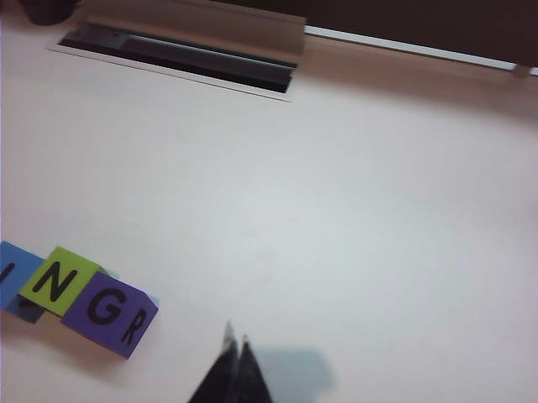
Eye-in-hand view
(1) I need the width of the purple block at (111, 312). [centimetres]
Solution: 6.5 centimetres
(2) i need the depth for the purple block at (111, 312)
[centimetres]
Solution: 32.2 centimetres
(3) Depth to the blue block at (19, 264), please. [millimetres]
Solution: 345 millimetres
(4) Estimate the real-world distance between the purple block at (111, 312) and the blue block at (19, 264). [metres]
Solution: 0.102 metres
